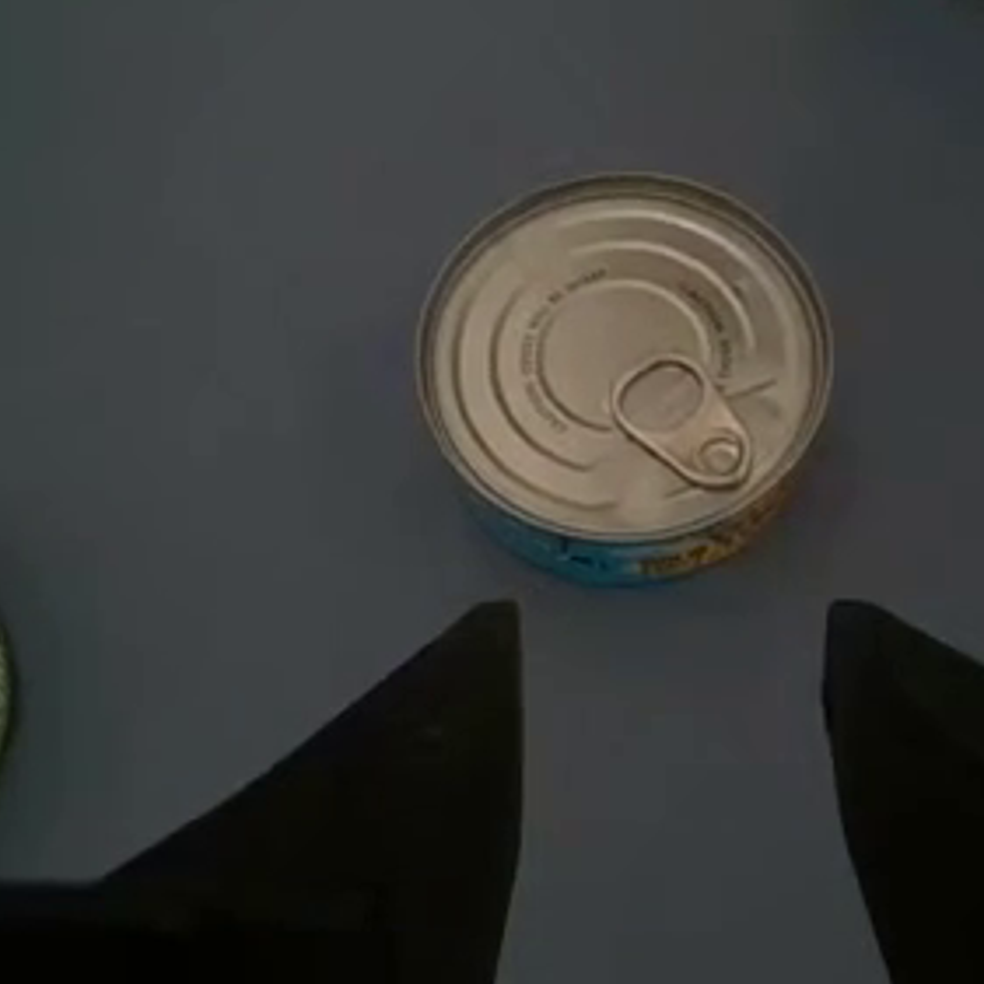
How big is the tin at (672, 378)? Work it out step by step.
True span ≈ 8.3 cm
Endpoints: (421, 378), (828, 378)
Span in pixels = 828 - 421 = 407 px
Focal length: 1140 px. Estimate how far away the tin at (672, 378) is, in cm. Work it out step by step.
Depth = focal length · true span / span in pixels = 1140 · 8.3 / 407 = 23.2 cm
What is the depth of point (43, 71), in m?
0.315
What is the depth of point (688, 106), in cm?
29.9
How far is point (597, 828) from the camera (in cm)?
22.7
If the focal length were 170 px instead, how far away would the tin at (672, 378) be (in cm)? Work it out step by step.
Depth = focal length · true span / span in pixels = 170 · 8.3 / 407 = 3.5 cm
